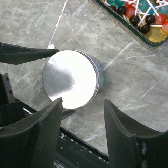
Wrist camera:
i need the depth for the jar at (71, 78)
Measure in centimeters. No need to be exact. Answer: 21 cm
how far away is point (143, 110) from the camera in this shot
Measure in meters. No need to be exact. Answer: 0.25 m
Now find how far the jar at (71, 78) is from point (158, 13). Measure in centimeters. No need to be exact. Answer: 16 cm
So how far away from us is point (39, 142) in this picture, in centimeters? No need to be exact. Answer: 8 cm
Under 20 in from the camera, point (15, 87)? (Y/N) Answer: Y
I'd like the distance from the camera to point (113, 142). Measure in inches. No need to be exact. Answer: 3 in
